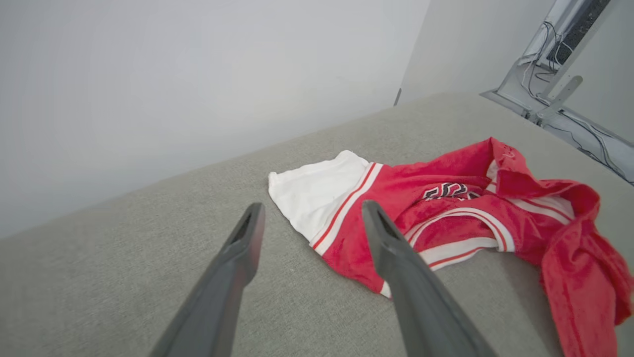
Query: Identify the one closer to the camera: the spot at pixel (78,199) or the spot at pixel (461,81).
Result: The spot at pixel (78,199).
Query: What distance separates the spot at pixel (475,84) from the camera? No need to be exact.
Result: 114 cm.
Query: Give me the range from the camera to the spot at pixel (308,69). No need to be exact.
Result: 50 cm.
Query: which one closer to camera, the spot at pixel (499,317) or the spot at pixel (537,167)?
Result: The spot at pixel (499,317).
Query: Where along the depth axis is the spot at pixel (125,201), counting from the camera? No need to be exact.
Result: 30 cm.
